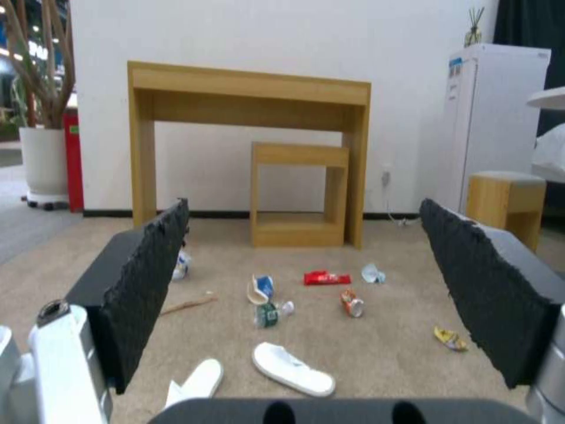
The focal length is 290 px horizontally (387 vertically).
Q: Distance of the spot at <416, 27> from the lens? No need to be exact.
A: about 2.4 meters
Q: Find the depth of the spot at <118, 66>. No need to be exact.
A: about 2.0 meters
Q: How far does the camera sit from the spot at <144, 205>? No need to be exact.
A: about 1.7 meters
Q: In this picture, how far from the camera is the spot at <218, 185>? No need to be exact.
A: about 2.3 meters
